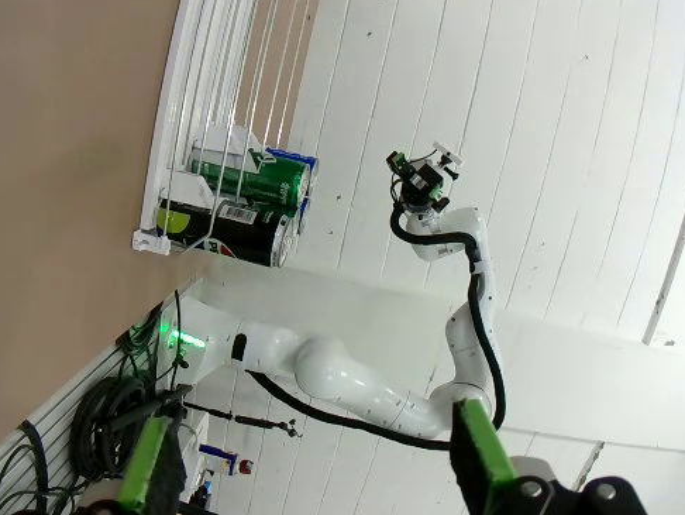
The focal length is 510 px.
Say the depth of the spot at (492, 10). -> About 1.91 m.
Find the depth of the spot at (619, 117). -> About 1.97 m.
Which object has the greater depth, the spot at (508, 223) or the spot at (199, 96)? -> The spot at (508, 223).
Please tell me whether the spot at (563, 188) or the spot at (123, 401) is farther from the camera. -> The spot at (563, 188).
Range to the spot at (350, 14)? -> About 1.97 m.
The spot at (492, 10) from the spot at (123, 401), distance? -> About 1.96 m.
